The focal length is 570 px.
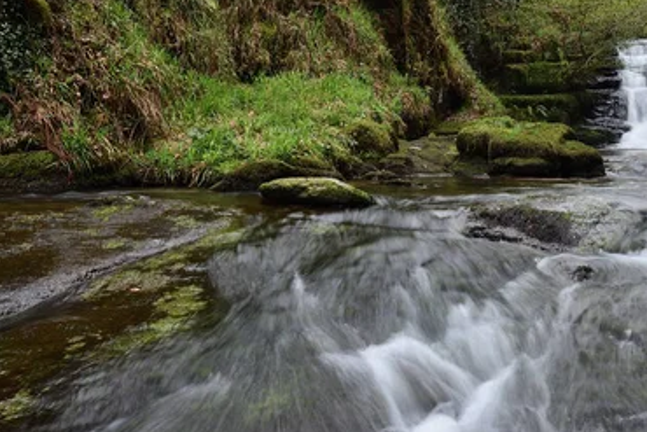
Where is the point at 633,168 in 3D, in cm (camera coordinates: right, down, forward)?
(496, -73, 934)

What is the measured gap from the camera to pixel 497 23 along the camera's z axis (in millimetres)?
16182

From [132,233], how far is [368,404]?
2656mm

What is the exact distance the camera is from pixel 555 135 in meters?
9.23

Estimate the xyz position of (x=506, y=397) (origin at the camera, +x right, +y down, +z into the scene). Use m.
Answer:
(0.92, 0.92, 2.84)

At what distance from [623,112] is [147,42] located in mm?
11335

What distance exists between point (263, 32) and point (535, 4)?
9.43 metres

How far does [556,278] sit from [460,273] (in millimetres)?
658

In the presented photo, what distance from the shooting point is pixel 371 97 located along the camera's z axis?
34.9ft

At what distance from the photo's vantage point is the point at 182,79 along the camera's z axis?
840 cm

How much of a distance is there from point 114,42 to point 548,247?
6044 millimetres

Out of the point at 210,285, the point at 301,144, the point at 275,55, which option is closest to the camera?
the point at 210,285

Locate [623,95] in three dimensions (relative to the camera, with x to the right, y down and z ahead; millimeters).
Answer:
(7289, -2901, 14346)

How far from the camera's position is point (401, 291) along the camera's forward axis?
12.8 ft

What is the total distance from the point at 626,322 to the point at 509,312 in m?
0.66

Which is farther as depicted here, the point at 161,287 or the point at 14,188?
the point at 14,188

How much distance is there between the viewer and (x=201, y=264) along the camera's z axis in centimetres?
398

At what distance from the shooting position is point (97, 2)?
312 inches

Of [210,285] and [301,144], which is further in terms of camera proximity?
[301,144]

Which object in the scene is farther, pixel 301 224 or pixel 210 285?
pixel 301 224

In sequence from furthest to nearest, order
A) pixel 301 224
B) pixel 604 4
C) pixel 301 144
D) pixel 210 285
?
pixel 604 4 > pixel 301 144 > pixel 301 224 > pixel 210 285

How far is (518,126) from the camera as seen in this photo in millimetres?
10448

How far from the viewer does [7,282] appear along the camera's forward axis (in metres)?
3.35
